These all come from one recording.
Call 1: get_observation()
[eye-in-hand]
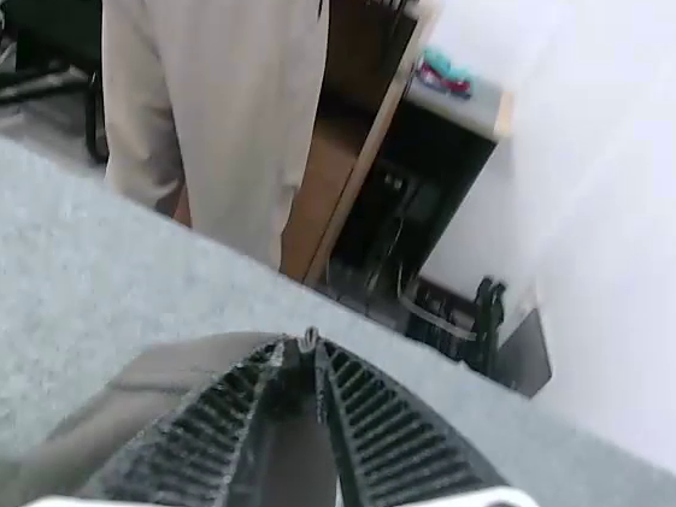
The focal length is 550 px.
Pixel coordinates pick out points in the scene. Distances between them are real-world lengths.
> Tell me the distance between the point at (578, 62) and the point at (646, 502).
1062 mm
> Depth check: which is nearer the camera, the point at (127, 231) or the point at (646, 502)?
The point at (646, 502)
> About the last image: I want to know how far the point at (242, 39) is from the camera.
718 mm
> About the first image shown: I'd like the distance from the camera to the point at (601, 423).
877 mm
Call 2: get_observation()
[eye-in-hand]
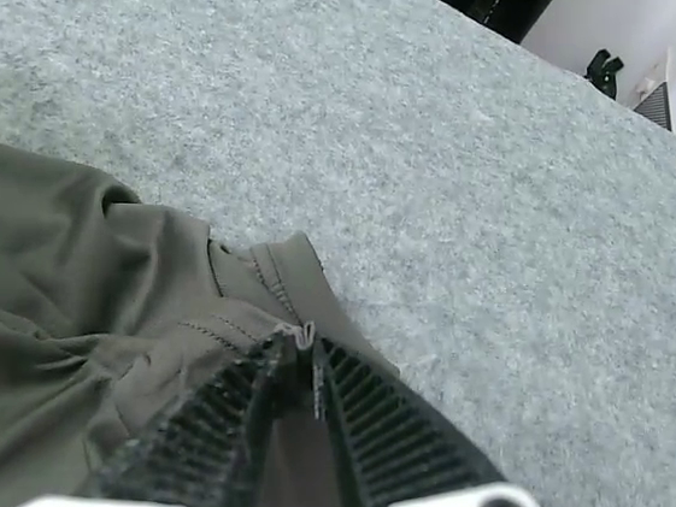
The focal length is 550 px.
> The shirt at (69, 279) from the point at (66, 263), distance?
7 mm
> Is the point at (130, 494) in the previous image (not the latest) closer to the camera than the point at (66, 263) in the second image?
Yep
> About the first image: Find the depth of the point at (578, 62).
1265 mm
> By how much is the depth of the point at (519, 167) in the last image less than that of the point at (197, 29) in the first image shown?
365 mm
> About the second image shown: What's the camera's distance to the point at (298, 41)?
355 mm
